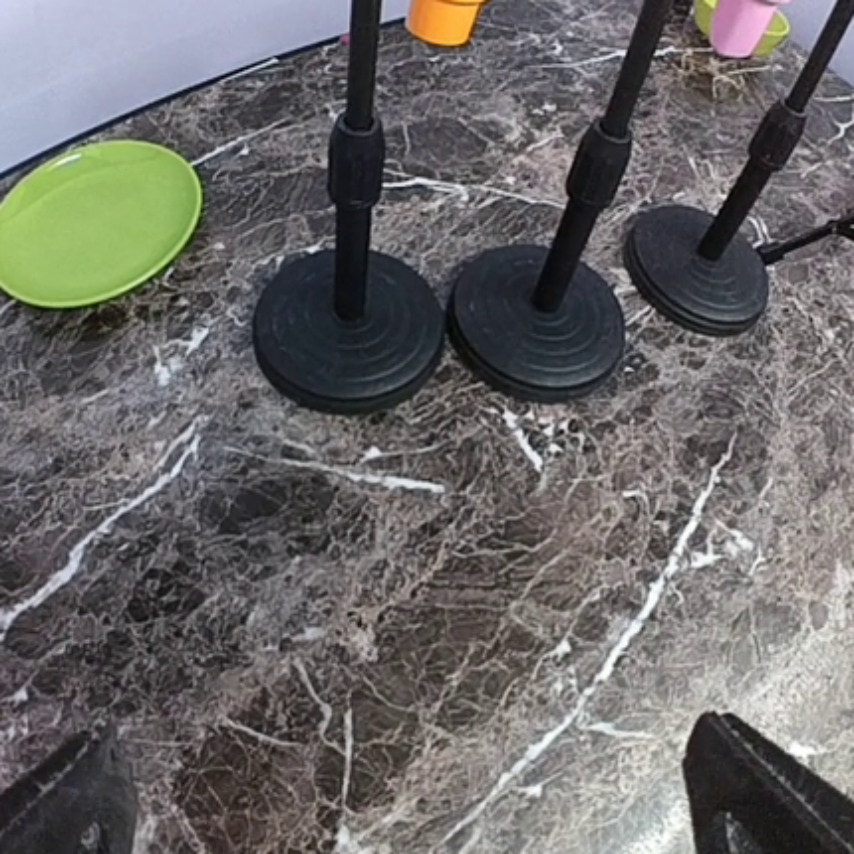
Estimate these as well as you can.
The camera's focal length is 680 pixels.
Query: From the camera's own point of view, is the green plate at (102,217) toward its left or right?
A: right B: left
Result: B
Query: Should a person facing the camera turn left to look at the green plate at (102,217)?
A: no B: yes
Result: A
